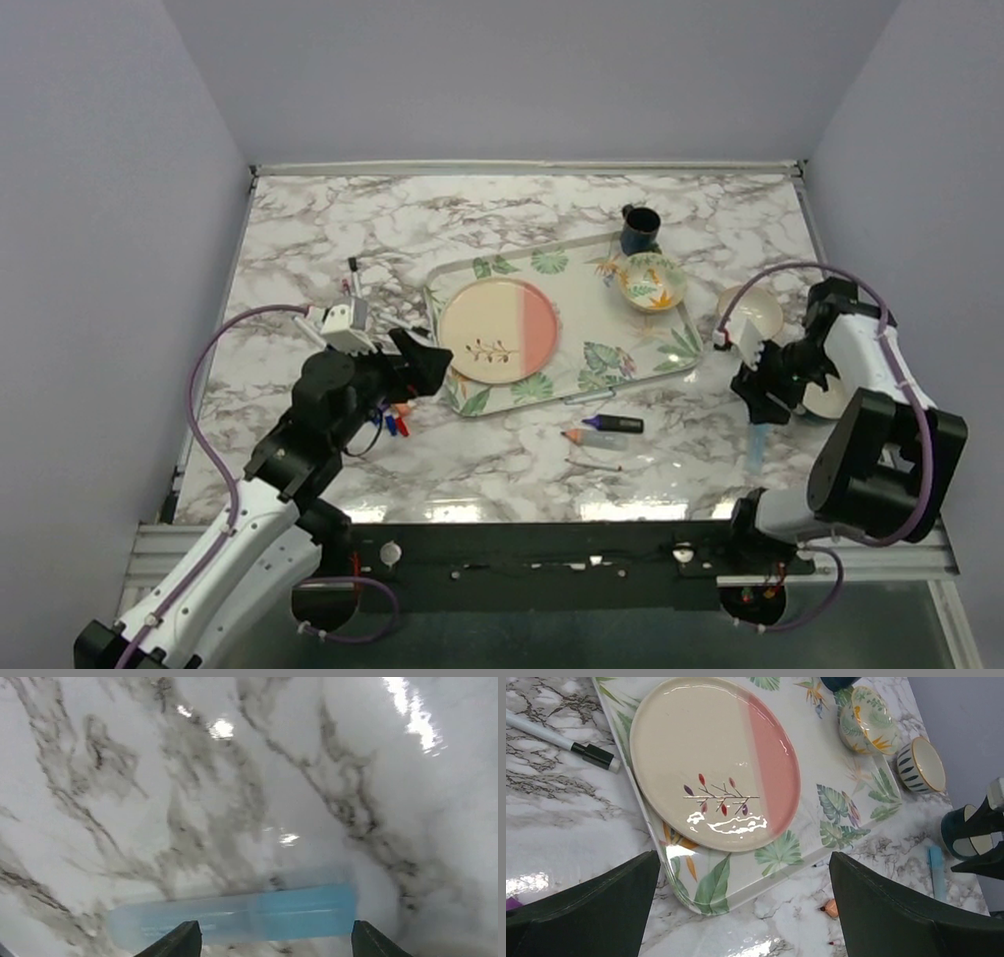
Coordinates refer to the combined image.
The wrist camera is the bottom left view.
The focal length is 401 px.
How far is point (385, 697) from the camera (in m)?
0.144
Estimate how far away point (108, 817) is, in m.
0.175
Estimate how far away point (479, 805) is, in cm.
16.2
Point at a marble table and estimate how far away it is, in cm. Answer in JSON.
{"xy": [116, 753], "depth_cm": 16.1}
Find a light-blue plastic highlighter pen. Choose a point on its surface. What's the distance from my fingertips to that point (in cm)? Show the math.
Where the fingertips would meet: at (275, 930), depth ~ 14.9 cm
Light-blue plastic highlighter pen: at (238, 917), depth ~ 17.8 cm
Ahead = object depth - fingertip depth = 17.8 - 14.9 = 2.9 cm
Right of the fingertips ~ -1.7 cm
Down from the fingertips ~ -0.2 cm
Distance = sqrt(ahead**2 + right**2 + down**2) = sqrt(2.9**2 + (-1.7)**2 + (-0.2)**2) = 3.4 cm
